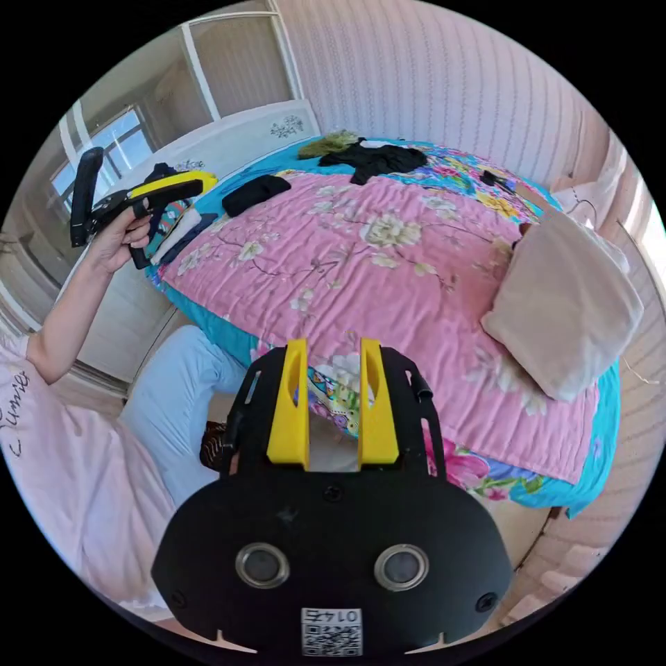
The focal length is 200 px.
(1) what is the distance from camera to the surface at column 212, row 454 minus the distance to the surface at column 480, row 421
Solution: The surface at column 212, row 454 sits 4.4 in further back.
(2) Give me the depth of the surface at column 252, row 209.
Solution: The surface at column 252, row 209 sits about 28.1 in away.
(3) Compare the depth of the surface at column 488, row 277 and the surface at column 359, row 240. Which is farther?
Solution: The surface at column 359, row 240 is further away.
(4) Need depth of the surface at column 437, row 303 from the camera.
Solution: It's roughly 15.0 in from the lens.
(5) Quick one: depth of the surface at column 199, row 450?
Solution: The camera is 15.0 in from the surface at column 199, row 450.
